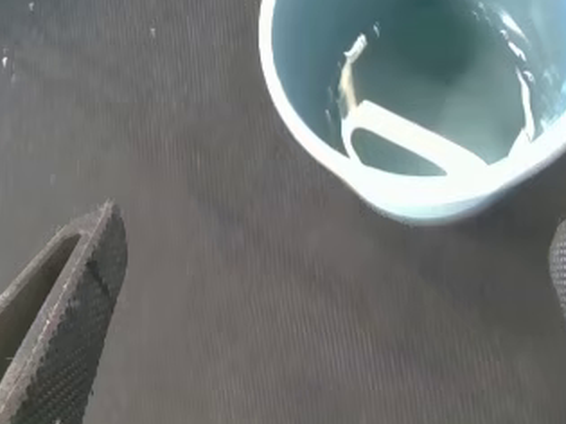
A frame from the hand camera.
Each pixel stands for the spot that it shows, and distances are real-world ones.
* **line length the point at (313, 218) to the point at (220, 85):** 7 cm
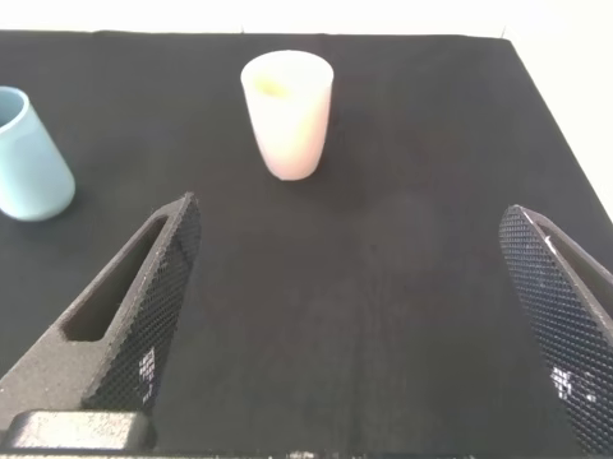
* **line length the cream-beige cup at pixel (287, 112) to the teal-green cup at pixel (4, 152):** 23 cm
